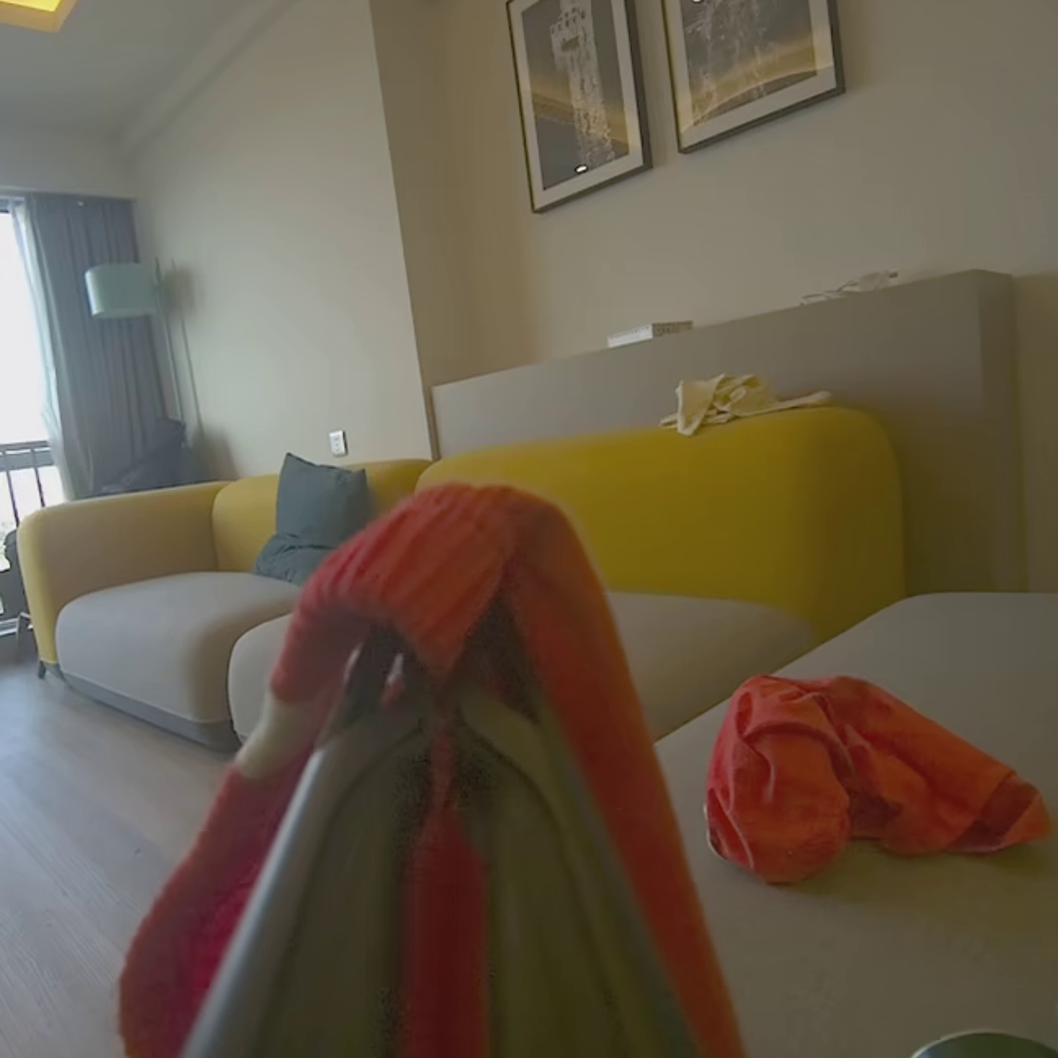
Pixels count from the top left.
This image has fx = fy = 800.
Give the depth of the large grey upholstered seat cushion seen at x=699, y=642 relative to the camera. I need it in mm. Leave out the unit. 1164
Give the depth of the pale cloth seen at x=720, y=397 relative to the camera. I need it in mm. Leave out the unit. 1537
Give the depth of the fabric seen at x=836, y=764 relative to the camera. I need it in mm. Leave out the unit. 547
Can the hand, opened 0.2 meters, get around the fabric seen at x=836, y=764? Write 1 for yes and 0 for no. 1
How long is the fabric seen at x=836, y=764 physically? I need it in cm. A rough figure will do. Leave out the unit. 19
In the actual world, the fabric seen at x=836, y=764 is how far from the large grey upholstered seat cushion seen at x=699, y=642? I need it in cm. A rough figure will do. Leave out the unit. 62
